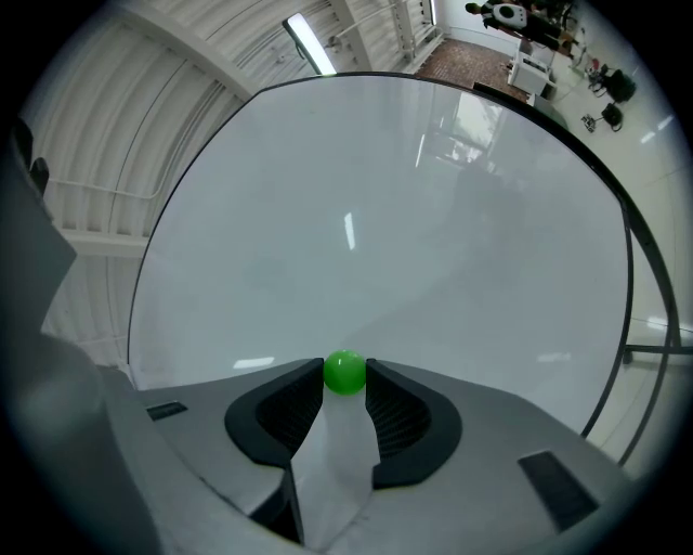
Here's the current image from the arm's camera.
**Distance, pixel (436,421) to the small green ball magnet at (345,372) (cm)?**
6.7 centimetres.

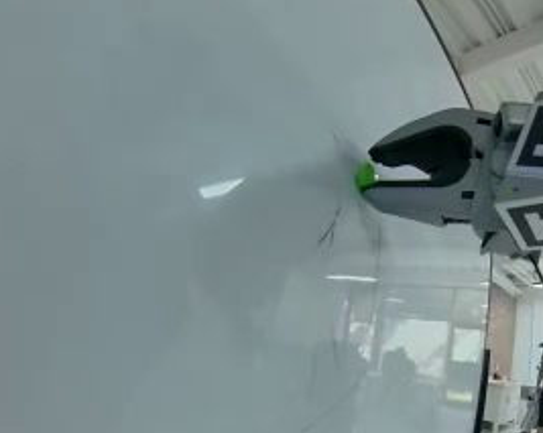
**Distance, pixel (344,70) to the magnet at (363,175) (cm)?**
11.3 centimetres.

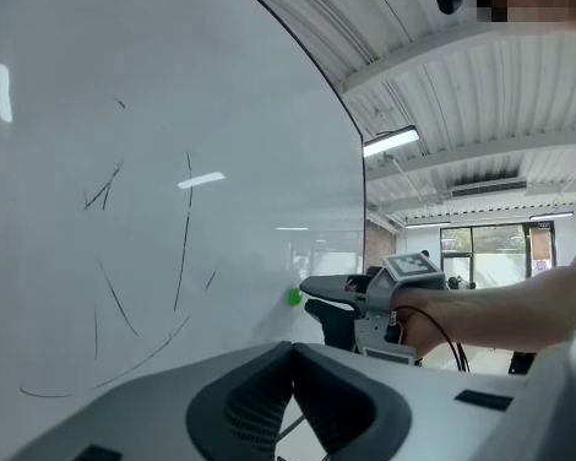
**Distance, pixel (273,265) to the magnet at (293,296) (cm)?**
7.0 centimetres.

